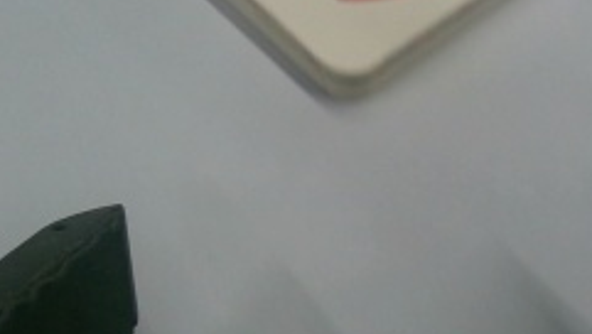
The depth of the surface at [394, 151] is 0.134m.
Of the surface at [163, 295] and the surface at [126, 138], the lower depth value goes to the surface at [163, 295].
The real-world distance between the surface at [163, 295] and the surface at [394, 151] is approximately 0.065m.
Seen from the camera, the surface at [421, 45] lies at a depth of 0.151m.
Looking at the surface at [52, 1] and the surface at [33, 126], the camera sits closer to the surface at [33, 126].
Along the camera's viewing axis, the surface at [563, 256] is 0.117m out.
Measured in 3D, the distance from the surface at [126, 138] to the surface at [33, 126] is 0.026m.
